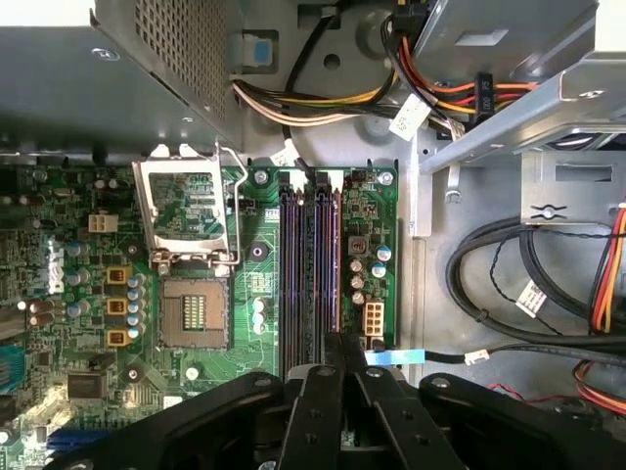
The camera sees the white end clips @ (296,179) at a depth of 0.21 metres.
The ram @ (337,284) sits 0.22 metres from the camera.
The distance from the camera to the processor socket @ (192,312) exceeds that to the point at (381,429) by 0.14 metres.
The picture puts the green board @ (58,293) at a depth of 0.23 metres.
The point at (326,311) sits 0.22 metres from the camera.
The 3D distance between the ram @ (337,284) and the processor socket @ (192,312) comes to 0.09 metres.
